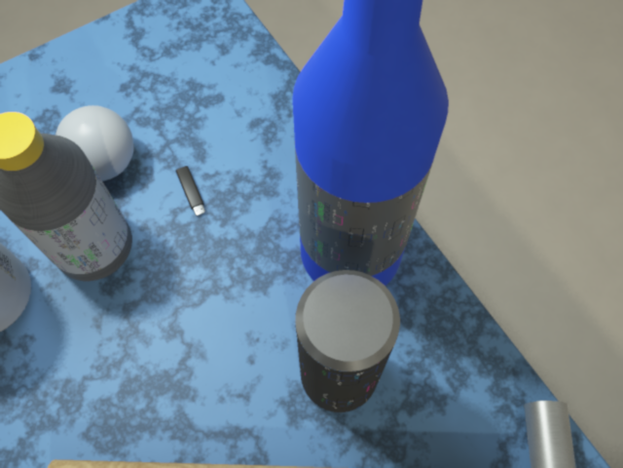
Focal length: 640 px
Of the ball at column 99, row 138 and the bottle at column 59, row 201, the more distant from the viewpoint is the ball.
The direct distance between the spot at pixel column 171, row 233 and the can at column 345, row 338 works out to 21.7 centimetres.
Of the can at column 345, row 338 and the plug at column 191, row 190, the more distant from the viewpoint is the plug.
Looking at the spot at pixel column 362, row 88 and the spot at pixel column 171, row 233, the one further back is the spot at pixel column 171, row 233.
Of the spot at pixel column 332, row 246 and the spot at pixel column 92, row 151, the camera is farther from the spot at pixel column 92, row 151.
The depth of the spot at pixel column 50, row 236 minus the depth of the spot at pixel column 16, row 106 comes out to -13.7 centimetres.
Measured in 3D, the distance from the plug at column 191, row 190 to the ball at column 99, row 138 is 7.7 centimetres.
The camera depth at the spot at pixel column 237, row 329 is 45.8 centimetres.
